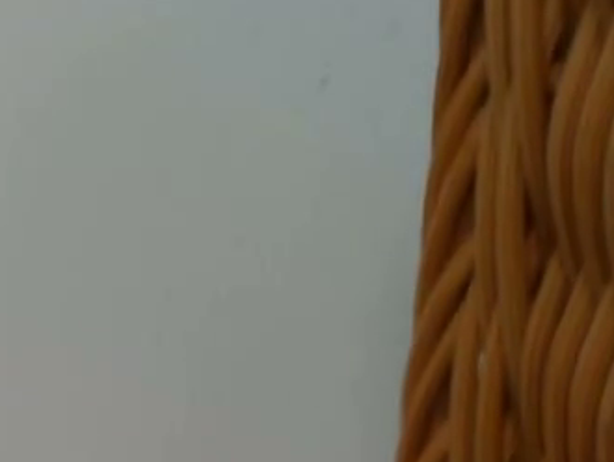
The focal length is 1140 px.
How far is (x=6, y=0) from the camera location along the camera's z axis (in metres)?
0.27

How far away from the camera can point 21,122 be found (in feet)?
0.89

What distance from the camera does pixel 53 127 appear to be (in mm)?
275

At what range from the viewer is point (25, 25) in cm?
27.6

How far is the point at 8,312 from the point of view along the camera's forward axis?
0.867 ft
